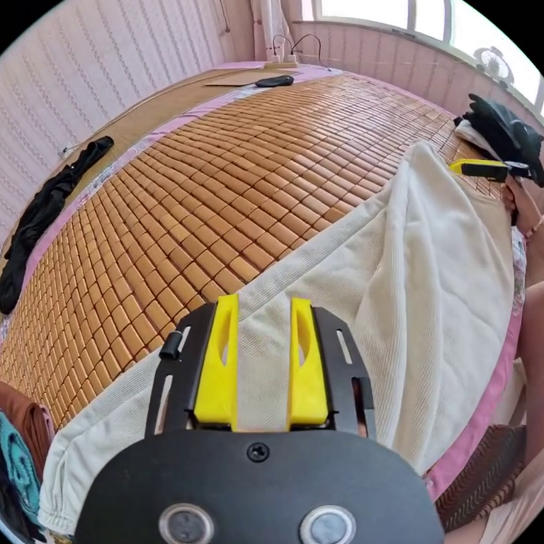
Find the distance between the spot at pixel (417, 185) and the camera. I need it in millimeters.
approx. 307 millimeters
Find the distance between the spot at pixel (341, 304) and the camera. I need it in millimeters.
approx. 221 millimeters
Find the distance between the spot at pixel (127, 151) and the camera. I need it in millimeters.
approx. 524 millimeters
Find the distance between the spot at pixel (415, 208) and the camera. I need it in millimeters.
approx. 274 millimeters
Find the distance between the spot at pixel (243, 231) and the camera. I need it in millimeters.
approx. 289 millimeters
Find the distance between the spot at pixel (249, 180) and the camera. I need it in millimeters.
approx. 343 millimeters
